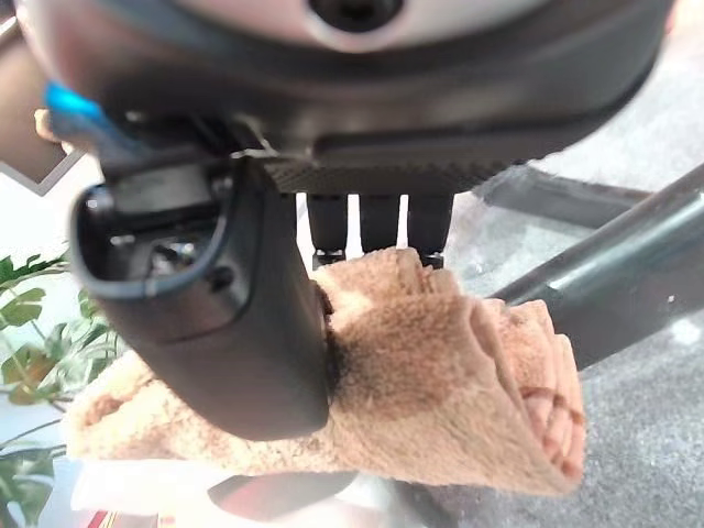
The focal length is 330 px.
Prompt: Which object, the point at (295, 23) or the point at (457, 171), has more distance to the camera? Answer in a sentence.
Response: The point at (457, 171), it's more distant.

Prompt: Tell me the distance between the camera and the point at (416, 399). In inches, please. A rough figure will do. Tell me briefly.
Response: About 3in from the camera.

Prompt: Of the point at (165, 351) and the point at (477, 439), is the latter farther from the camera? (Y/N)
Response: Y

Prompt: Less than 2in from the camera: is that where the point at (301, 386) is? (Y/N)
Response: N

